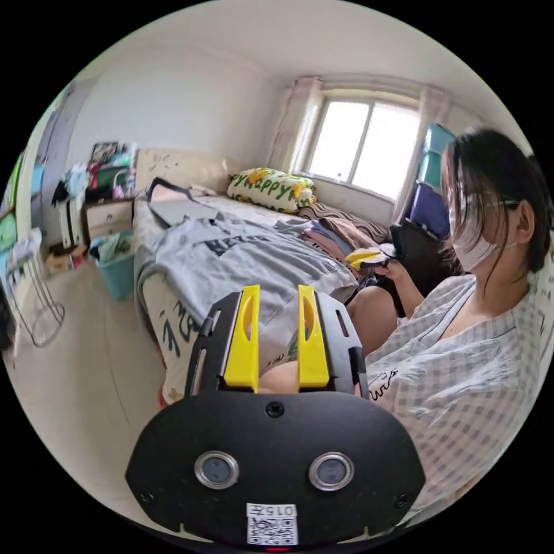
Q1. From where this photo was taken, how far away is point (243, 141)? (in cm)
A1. 204.5 centimetres

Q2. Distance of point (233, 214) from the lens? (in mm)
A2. 1111 millimetres

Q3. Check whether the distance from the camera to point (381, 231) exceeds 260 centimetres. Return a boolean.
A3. false

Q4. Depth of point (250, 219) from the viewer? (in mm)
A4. 1066 millimetres

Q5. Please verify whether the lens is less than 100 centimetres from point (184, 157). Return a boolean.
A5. false

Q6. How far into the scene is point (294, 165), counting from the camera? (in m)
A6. 2.074 metres

